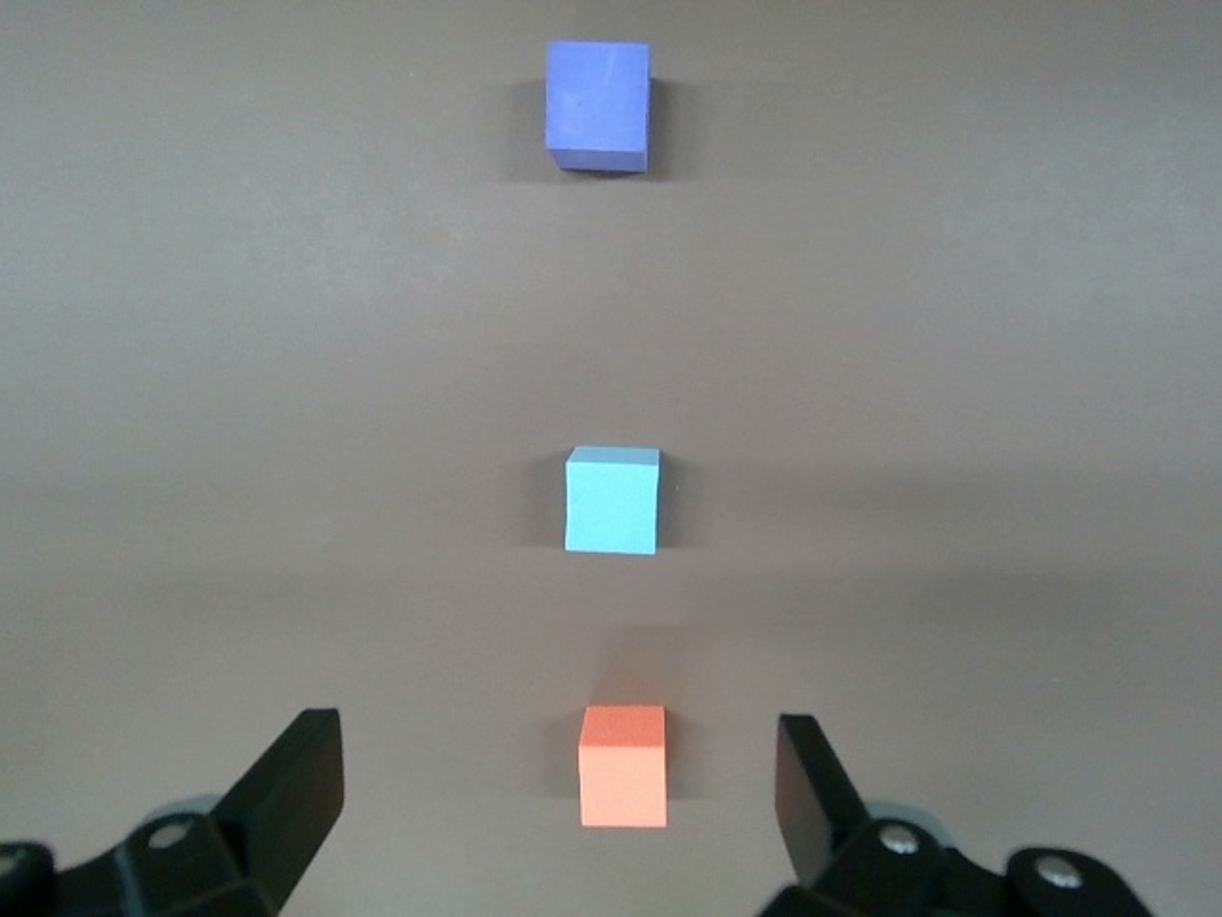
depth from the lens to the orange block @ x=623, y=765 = 51.5 cm
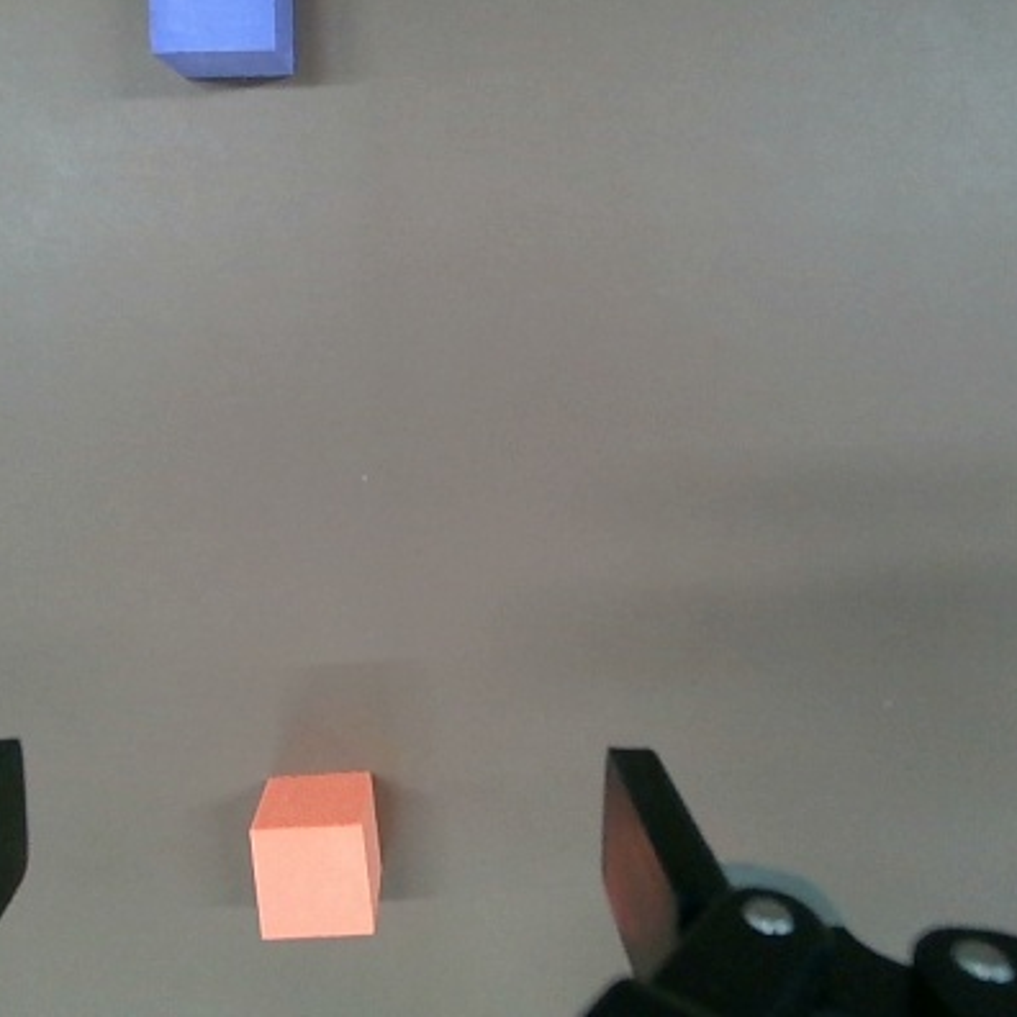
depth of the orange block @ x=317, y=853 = 51.7 cm
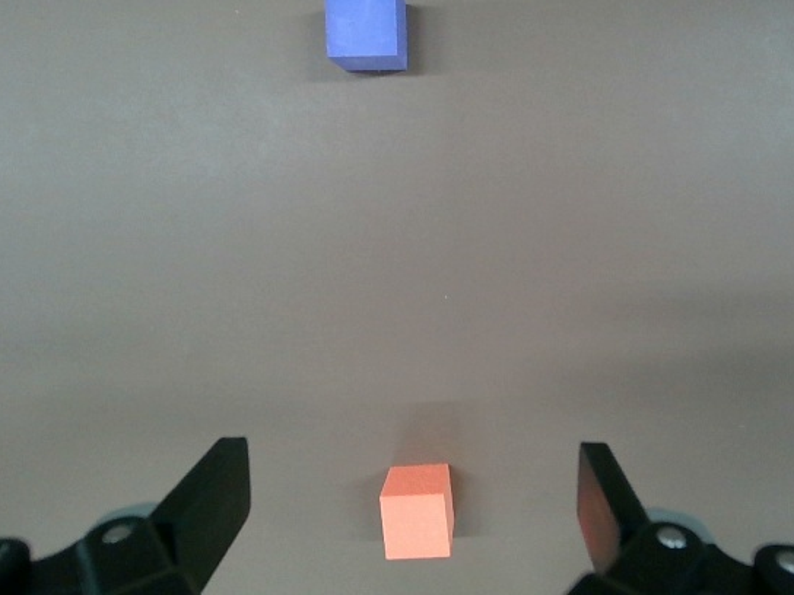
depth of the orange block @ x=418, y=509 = 51.6 cm
